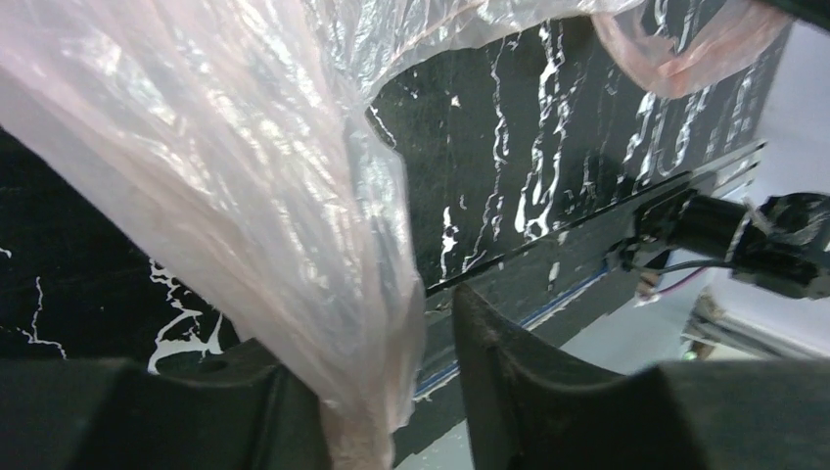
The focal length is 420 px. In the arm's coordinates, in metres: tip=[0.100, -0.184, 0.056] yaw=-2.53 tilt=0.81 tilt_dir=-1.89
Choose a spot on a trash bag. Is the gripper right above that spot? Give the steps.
Trash bag: pixel (185, 102)
Spot straight below the gripper: (332, 246)
Error right in the picture ≈ -0.051 m
Error up in the picture ≈ 0.065 m
Picture right, in the arm's axes = (cos(yaw), sin(yaw)) = (cos(-2.53), sin(-2.53)) = (-0.819, -0.574)
Picture up, in the arm's axes = (-sin(yaw), cos(yaw)) = (0.574, -0.819)
Move = error right × picture right + error up × picture up = -0.051 × (-0.819, -0.574) + 0.065 × (0.574, -0.819) = (0.079, -0.024) m
New position = tip + move = (0.100, -0.184) + (0.079, -0.024) = (0.179, -0.208) m
Distance to move = √(0.079² + (-0.024)²) = 0.083 m
Lined up (within 0.02 m)? 0.083 ≥ 0.02, so no
